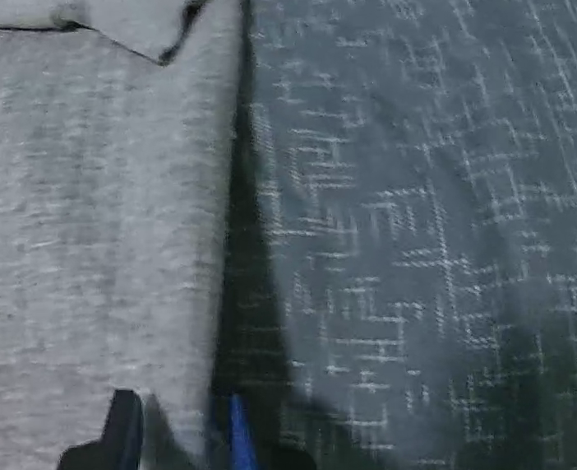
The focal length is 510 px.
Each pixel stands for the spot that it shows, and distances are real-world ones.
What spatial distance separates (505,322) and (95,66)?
0.615ft

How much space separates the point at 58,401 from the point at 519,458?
0.480 ft

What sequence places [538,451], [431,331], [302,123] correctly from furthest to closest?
[302,123]
[431,331]
[538,451]

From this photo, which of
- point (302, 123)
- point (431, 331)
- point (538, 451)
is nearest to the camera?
point (538, 451)

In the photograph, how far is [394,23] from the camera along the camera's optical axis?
0.589ft

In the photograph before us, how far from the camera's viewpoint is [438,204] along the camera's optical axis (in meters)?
0.15

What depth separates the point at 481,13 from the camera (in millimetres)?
170

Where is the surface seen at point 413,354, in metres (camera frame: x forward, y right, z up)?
(0.141, 0.037, -0.033)

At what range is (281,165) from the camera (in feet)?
0.56

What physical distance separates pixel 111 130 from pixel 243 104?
2.09 inches

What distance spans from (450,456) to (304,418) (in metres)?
0.04

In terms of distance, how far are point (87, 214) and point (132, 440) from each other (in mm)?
100

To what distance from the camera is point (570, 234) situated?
0.14 metres

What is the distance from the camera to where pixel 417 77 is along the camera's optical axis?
16.9cm

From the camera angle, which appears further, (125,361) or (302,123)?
(302,123)

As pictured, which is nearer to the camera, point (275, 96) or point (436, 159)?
point (436, 159)

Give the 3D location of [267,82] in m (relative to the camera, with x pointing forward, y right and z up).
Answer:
(0.183, -0.006, 0.057)

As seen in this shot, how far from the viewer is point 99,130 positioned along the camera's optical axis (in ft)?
0.62

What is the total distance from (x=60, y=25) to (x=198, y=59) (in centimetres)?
8.8

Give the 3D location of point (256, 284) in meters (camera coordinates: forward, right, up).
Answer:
(0.160, -0.010, -0.016)

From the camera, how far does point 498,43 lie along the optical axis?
0.540ft

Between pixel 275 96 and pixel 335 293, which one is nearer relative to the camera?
pixel 335 293

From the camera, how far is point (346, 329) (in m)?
0.15
